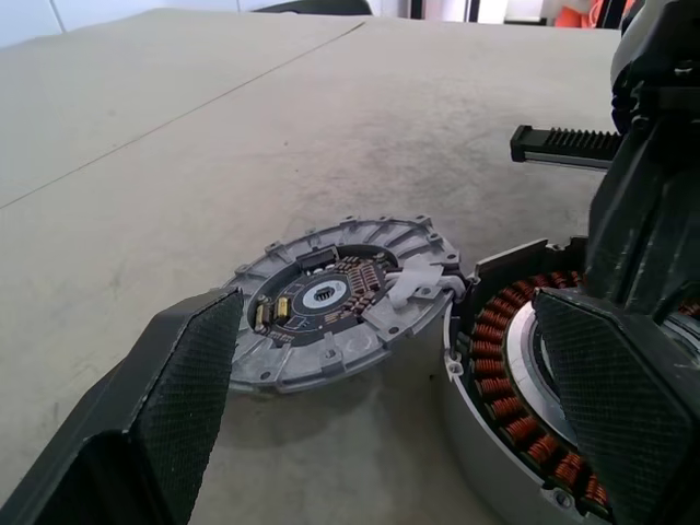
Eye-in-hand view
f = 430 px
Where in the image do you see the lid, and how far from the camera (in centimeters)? (329, 301), 12.3 centimeters
